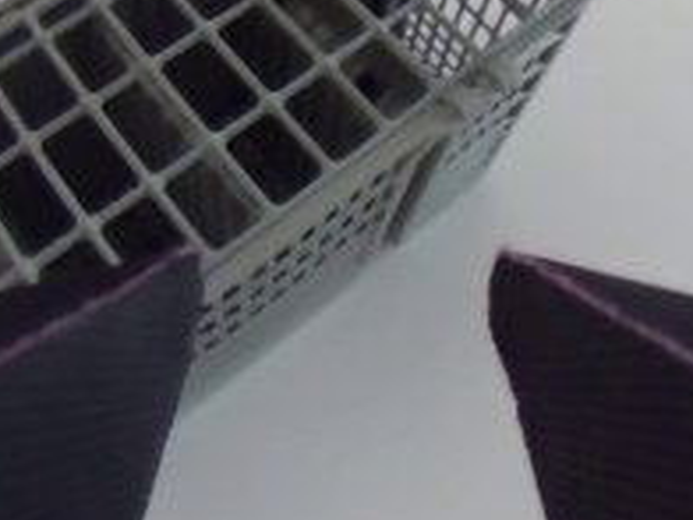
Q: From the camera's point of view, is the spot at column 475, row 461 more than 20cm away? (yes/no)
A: yes
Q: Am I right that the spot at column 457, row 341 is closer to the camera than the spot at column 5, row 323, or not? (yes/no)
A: no
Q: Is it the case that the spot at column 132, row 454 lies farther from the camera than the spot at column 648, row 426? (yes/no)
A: yes
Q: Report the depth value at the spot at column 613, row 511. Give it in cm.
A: ~7.7cm
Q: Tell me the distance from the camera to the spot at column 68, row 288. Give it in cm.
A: ~7.9cm
